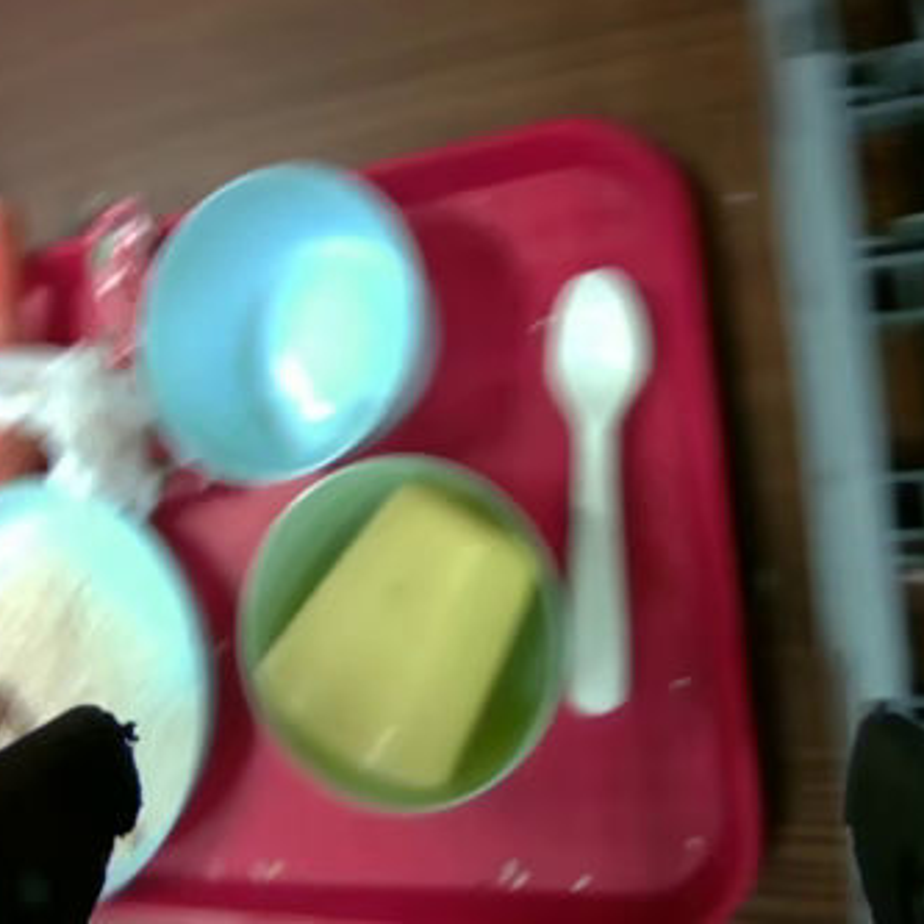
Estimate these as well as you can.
forward distance from the fingertips along the gripper's pointing direction to the pale blue bowl located at (x=284, y=317) (m) = 0.297
the pale blue bowl located at (x=284, y=317) offset from gripper (L/R) (m; positive means right) = -0.087
